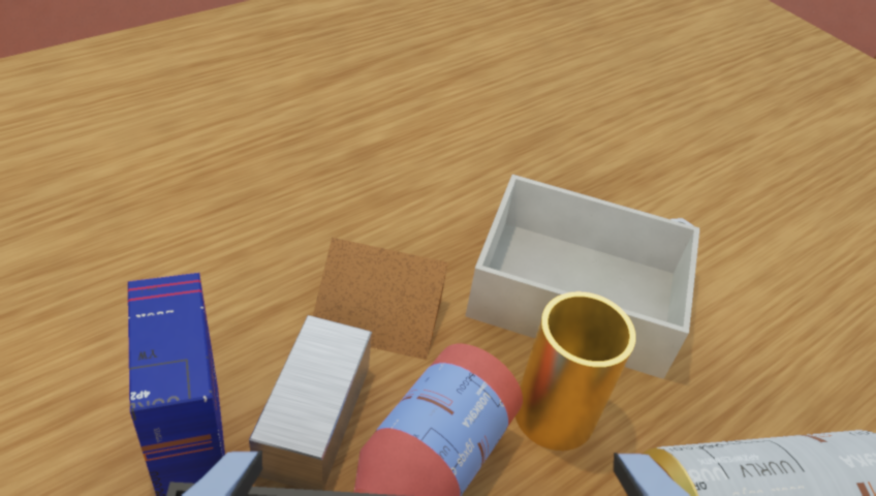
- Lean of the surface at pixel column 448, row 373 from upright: 68 deg
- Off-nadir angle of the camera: 45 deg
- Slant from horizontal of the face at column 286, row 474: 90 deg
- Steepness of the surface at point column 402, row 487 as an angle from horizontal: 33 deg
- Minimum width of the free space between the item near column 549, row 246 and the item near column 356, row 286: 1.6 cm
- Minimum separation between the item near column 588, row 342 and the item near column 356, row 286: 5.3 cm
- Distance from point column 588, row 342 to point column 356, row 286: 13.1 cm
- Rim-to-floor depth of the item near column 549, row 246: 3.9 cm
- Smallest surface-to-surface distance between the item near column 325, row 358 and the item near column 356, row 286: 1.3 cm
